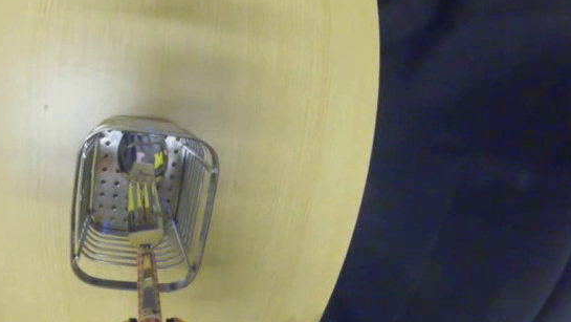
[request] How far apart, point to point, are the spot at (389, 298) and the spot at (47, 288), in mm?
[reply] Roughly 871 mm.
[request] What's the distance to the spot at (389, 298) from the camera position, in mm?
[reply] 857 mm or so.
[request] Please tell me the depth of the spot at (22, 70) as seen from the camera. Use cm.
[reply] Approximately 19.7 cm.
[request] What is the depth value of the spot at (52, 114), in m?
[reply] Depth: 0.215 m.
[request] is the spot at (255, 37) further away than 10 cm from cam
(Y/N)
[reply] Y
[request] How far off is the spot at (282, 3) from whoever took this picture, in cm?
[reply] Estimated at 28.2 cm.
